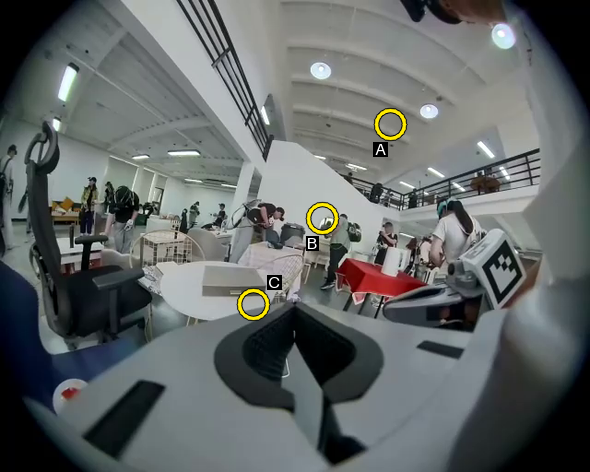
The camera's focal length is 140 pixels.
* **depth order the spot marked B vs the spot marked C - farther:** The spot marked B.
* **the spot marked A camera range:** 424 cm.
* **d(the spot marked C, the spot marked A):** 751 cm.
